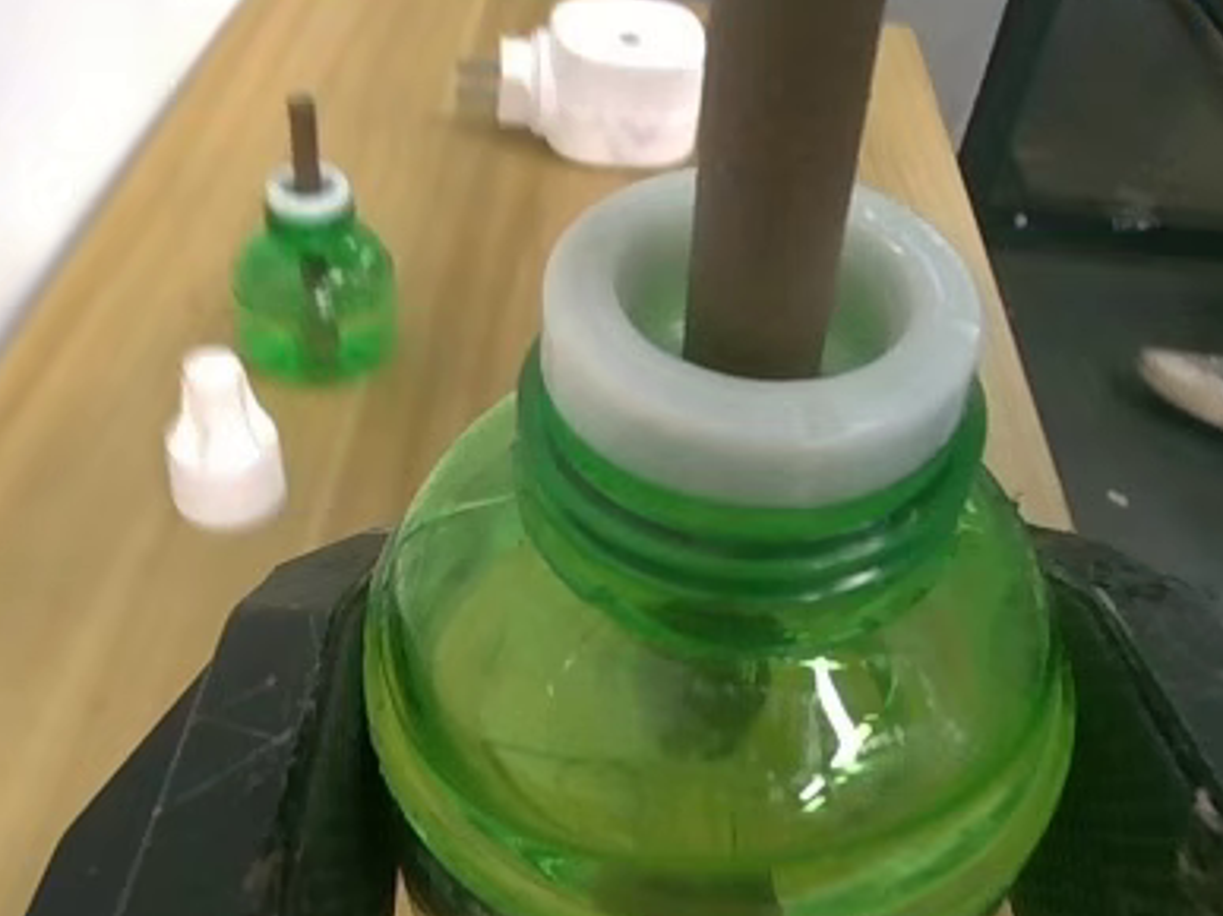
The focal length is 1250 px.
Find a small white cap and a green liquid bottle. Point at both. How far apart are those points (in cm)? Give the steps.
Small white cap: at (225, 443), depth ≈ 28.3 cm
Green liquid bottle: at (715, 747), depth ≈ 6.5 cm
Offset in the image plane ≈ 8.8 cm
Depth offset = 28.3 − 6.5 = 21.8 cm
Total distance = √(offset in the image plane² + depth offset²) = √(8.8² + 21.8²) = 23.5 cm
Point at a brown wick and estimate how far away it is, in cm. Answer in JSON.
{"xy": [804, 17], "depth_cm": 5.5}
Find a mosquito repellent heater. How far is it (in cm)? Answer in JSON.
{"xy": [598, 77], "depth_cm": 41.4}
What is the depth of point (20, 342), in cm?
33.7
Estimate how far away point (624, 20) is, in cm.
42.9
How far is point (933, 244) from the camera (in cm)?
6.8
